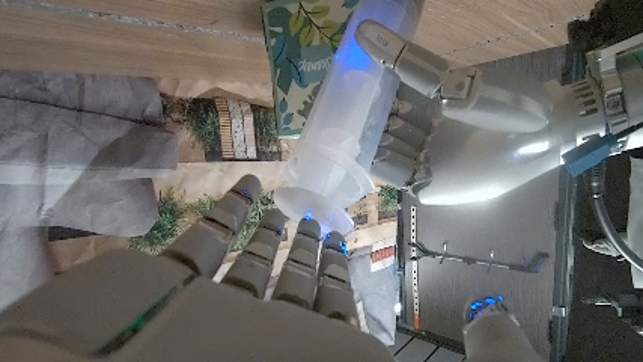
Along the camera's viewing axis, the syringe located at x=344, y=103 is 20.4 cm out.
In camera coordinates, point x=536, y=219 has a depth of 189.6 cm.
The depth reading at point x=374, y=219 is 113.9 cm.
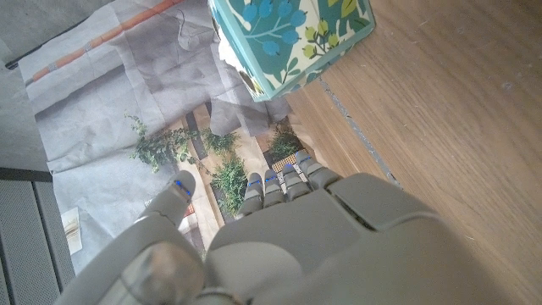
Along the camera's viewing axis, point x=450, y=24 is 13.4 cm out.
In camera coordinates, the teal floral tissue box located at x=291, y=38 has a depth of 17.1 cm.
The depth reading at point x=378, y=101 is 23.9 cm.
